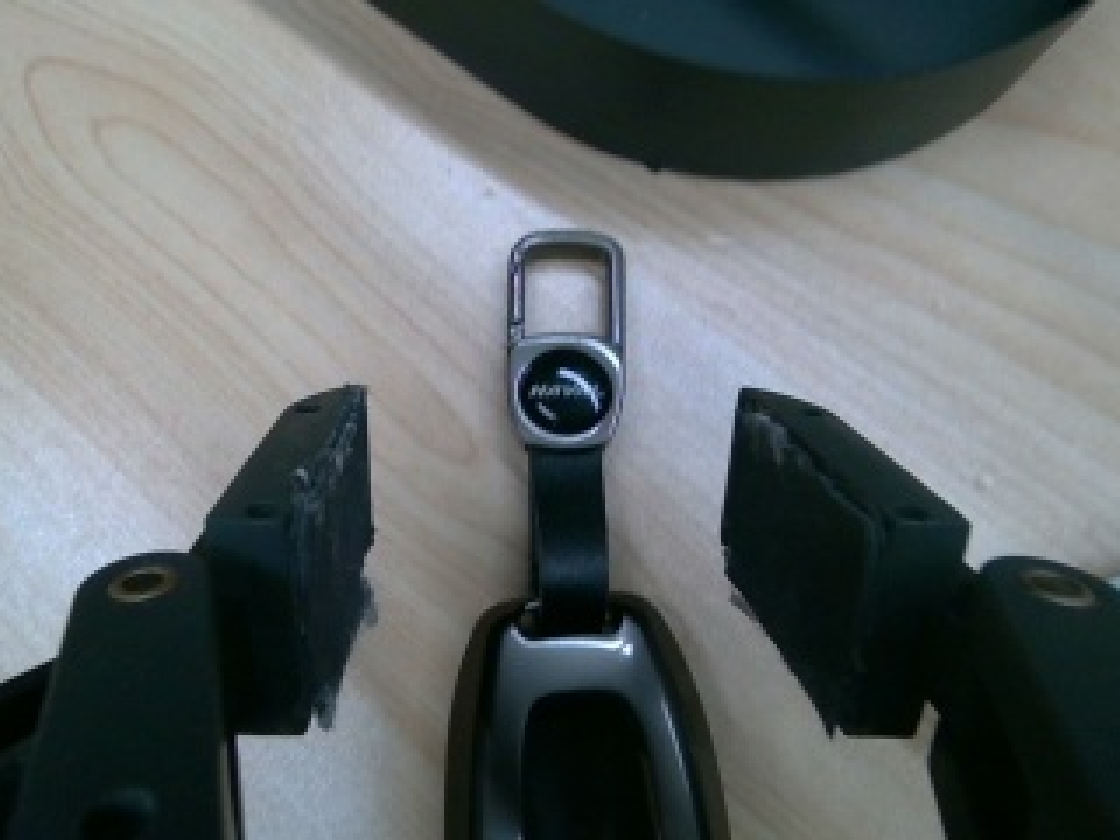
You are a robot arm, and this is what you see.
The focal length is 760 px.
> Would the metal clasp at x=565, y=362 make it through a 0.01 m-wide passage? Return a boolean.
false
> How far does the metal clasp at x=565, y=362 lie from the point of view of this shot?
0.132 m
